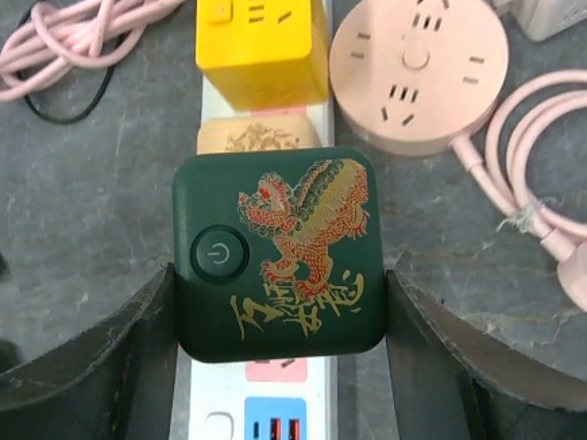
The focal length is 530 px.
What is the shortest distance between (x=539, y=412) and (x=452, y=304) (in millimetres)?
255

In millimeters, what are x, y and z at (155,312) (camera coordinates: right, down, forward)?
(-29, 19, 112)

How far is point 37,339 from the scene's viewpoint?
353mm

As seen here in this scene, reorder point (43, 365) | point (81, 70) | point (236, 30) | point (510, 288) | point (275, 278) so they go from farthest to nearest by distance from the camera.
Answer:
point (81, 70), point (510, 288), point (236, 30), point (275, 278), point (43, 365)

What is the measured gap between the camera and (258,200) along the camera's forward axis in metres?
0.14

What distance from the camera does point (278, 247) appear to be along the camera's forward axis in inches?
5.44

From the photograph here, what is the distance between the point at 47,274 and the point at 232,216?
0.889 feet

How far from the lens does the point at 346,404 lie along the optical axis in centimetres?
30.2

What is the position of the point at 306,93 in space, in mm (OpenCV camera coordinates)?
(8, -70, 291)

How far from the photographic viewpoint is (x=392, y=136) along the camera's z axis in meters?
0.29

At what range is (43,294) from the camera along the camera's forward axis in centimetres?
35.8

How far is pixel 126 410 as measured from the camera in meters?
0.09

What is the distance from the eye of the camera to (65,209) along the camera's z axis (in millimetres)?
366

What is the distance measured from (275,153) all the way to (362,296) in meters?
0.04

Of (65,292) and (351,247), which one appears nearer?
(351,247)

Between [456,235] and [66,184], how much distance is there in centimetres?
26.4

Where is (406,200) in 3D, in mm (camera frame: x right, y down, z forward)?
(67, -12, 314)

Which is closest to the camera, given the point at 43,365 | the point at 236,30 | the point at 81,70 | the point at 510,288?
the point at 43,365

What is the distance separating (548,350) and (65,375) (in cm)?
27.0

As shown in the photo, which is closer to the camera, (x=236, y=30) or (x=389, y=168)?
(x=236, y=30)

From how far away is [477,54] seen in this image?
0.29 metres

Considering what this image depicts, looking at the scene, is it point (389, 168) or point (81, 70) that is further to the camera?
point (81, 70)

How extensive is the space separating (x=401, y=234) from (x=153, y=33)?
0.743ft
